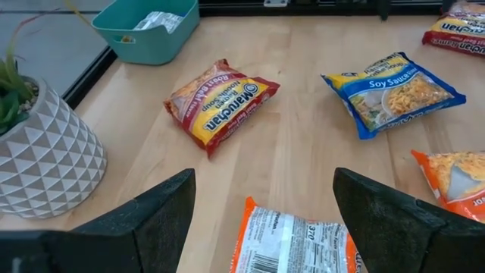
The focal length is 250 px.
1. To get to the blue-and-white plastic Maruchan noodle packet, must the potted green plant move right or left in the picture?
right
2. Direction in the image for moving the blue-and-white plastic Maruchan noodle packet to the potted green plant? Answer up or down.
down
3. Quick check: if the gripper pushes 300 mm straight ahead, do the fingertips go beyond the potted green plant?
yes
